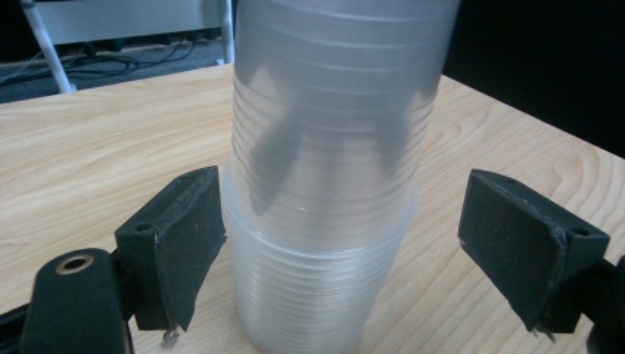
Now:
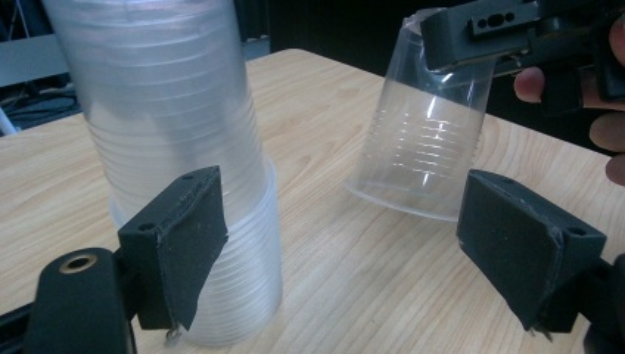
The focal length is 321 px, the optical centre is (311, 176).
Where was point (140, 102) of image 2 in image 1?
[329, 71]
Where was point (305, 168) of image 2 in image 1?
hidden
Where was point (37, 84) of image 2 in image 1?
[95, 46]
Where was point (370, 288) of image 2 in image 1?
[464, 324]
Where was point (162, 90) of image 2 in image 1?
[364, 59]
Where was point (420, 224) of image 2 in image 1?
hidden
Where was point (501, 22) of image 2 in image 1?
out of view
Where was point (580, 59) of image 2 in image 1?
out of view
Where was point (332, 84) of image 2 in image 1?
hidden
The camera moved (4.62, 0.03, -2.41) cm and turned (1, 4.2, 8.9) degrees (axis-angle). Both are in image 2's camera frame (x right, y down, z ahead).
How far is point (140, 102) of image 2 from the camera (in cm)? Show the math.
Match in image 1: (329, 71)
Lens distortion: small
Without the rotation = (329, 71) rotated by (-1, -4.2, -8.9) degrees = (290, 77)
Parallax in x = 290 - 140 = 150 px
Pixels from centre = 290 - 311 = -21 px
Depth = (focal length * move right - pixels from centre * move ahead) / parallax = (321 * 4.62 - (-21) * (-2.41)) / 150 = (1483.02 - 50.61) / 150 = 1432.41 / 150 = 9.5 cm
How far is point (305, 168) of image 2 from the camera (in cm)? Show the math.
Match in image 1: hidden, so can't triangulate
Depth by eye ≈ 30.3 cm
